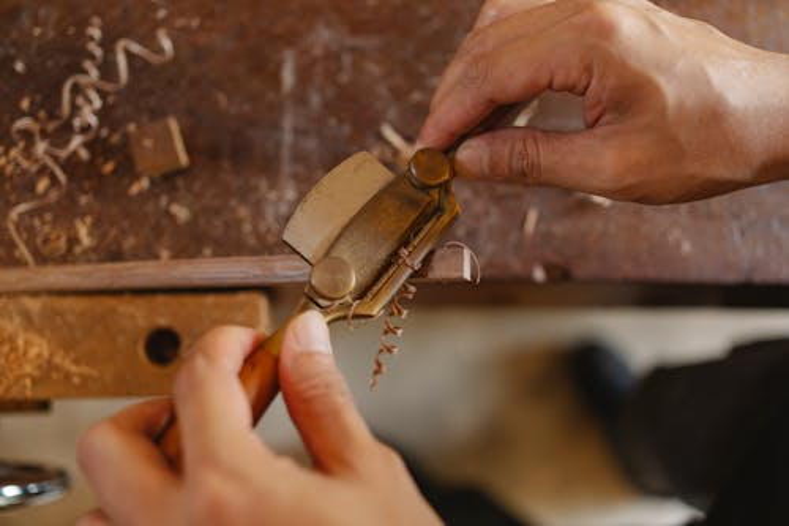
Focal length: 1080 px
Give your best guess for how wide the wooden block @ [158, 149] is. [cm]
2.5 cm
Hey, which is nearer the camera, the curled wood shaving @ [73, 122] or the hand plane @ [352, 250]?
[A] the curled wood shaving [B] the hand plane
B
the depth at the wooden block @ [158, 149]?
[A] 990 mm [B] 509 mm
B
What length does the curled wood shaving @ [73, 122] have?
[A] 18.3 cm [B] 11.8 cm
B
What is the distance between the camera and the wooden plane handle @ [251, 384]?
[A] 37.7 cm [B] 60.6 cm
A
